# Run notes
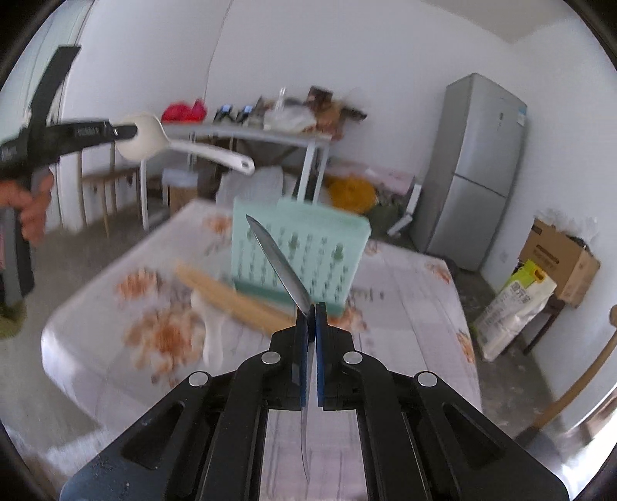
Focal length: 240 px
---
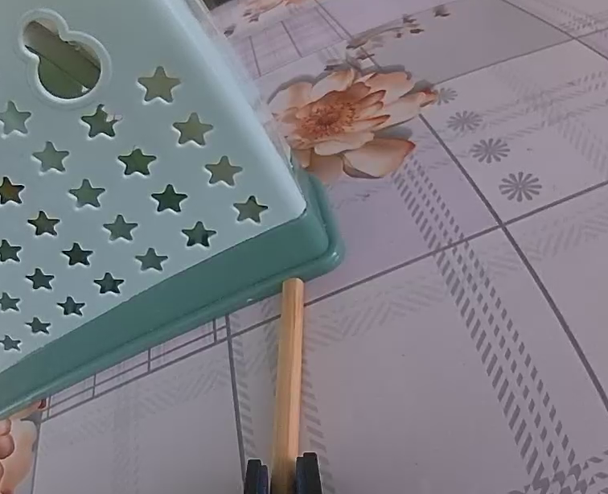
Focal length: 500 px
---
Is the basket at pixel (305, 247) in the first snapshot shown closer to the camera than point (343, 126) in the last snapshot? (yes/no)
no
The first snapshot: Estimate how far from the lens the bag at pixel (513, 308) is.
800 mm
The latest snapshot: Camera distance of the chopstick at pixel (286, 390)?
132 mm
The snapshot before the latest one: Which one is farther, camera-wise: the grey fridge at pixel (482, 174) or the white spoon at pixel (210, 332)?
the grey fridge
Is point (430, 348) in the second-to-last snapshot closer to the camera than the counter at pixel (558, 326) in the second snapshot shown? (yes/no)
no
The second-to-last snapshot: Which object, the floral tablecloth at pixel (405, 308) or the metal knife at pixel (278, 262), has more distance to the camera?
the floral tablecloth
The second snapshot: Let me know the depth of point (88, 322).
163 mm
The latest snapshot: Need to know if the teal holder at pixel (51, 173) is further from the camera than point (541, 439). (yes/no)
yes
